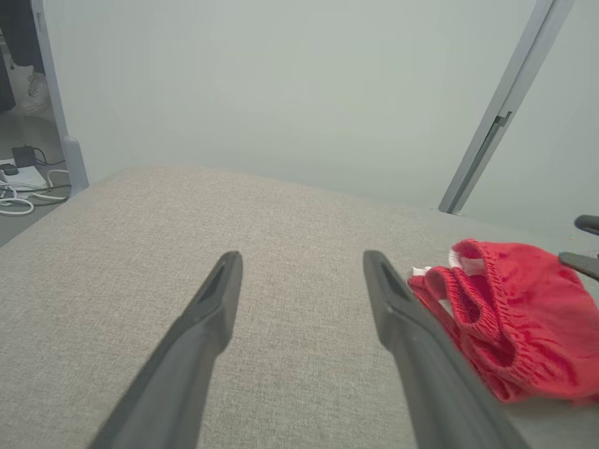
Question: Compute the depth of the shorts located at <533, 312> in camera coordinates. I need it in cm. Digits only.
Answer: 22.5

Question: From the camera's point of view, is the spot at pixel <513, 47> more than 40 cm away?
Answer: Yes.

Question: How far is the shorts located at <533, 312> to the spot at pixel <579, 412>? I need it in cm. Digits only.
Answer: 8.9

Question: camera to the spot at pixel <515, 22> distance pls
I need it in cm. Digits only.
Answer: 57.4

